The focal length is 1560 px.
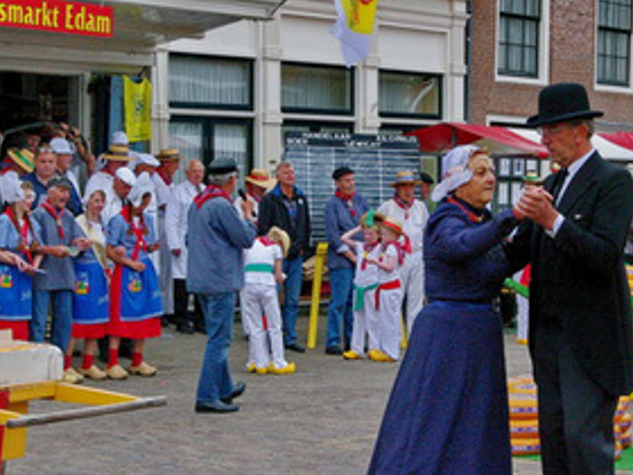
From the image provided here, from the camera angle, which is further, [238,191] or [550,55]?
[550,55]

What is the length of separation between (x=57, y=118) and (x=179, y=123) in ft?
5.81

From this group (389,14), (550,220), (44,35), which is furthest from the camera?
(389,14)

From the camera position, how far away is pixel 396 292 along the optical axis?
16.2 metres

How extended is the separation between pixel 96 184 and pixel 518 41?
40.4 ft

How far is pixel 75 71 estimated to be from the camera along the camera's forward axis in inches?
746

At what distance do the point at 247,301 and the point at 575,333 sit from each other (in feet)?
27.0

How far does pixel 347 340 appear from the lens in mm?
17296

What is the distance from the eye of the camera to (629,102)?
94.0 ft

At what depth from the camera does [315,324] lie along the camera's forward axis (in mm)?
17231

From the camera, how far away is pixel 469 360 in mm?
6839

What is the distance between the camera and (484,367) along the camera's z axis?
22.5 ft

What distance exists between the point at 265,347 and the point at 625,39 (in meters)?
15.7

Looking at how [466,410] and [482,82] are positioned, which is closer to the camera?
[466,410]

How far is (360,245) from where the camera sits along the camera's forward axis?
54.8 ft

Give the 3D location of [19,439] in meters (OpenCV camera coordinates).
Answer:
(-1.34, 0.91, 7.08)

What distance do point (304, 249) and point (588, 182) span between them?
10.6 metres

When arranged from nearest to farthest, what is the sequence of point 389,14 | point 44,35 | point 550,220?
point 550,220, point 44,35, point 389,14

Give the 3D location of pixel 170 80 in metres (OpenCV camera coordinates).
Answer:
(-1.91, -2.05, 20.55)

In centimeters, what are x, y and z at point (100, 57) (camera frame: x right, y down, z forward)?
(-261, -217, 1904)

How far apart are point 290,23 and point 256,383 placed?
29.6 feet

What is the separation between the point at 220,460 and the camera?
10.00 m
